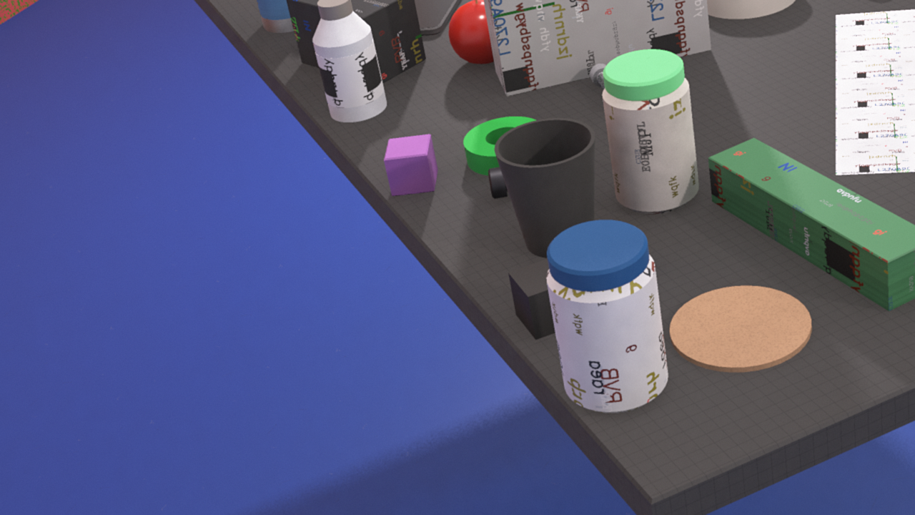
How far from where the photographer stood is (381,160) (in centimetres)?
129.1

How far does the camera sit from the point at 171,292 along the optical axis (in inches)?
98.06

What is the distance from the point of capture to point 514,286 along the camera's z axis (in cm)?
103.1

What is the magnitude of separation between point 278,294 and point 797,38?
125.9 cm

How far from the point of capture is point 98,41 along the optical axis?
3.534 m

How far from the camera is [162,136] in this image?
302.1 cm

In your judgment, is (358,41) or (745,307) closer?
(745,307)

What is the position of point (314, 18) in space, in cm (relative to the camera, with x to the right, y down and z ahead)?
(-14.0, -23.4, 144.4)

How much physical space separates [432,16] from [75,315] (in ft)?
3.894

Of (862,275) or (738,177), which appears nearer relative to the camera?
(862,275)

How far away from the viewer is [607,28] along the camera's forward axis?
1.336 metres

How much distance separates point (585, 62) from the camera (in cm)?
134.9

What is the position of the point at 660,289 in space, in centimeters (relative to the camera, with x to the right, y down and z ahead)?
(14.4, 2.3, 105.0)

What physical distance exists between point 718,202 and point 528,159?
0.149 metres

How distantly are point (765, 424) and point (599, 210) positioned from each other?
29.5 cm

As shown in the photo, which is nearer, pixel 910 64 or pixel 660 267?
pixel 660 267

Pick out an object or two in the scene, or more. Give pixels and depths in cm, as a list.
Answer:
- jar (650, 131): 109.2 cm
- coaster (740, 328): 98.8 cm

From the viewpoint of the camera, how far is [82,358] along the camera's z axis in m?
2.363
